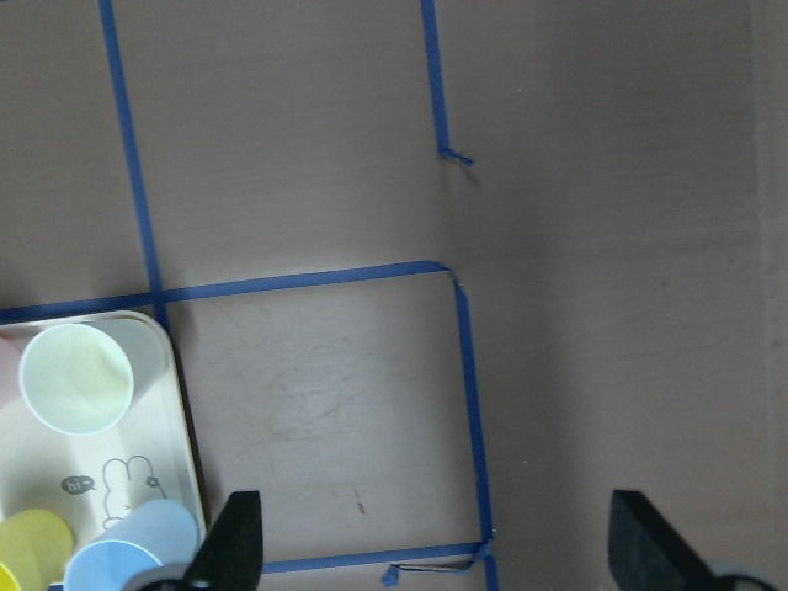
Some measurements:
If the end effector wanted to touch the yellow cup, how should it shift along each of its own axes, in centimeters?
29 centimetres to the left, 16 centimetres down and 25 centimetres forward
